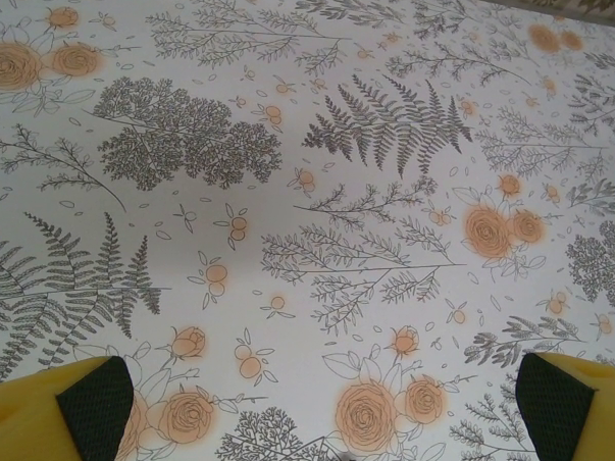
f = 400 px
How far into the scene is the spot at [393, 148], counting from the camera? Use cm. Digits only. 32
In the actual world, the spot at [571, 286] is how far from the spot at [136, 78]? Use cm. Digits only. 38
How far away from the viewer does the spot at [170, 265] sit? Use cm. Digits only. 25
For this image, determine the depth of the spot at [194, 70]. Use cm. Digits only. 30
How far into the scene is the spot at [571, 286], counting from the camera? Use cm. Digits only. 32
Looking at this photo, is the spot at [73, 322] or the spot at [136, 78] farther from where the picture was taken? spot at [136, 78]
